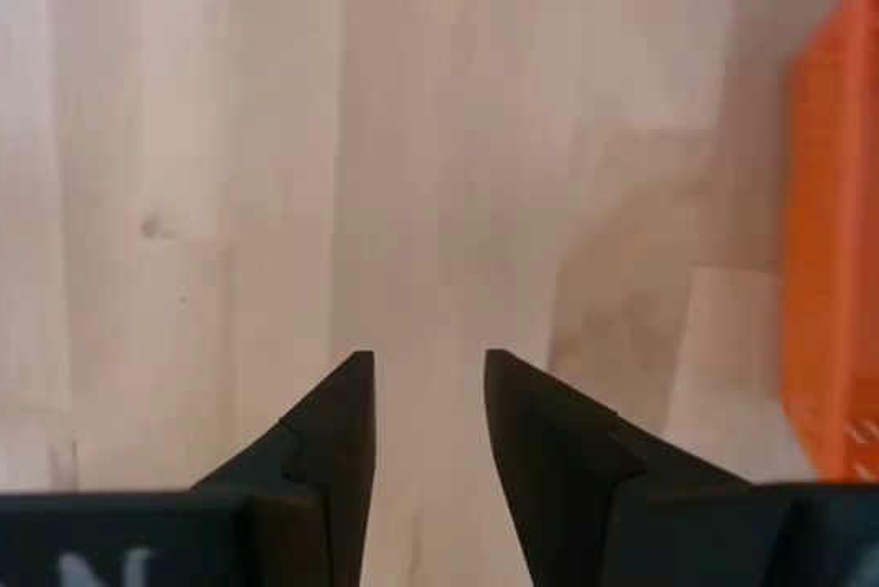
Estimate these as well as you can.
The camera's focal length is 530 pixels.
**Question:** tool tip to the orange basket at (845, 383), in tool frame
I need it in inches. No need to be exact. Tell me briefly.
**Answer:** Shift 4 inches right, 1 inch down and 1 inch forward.

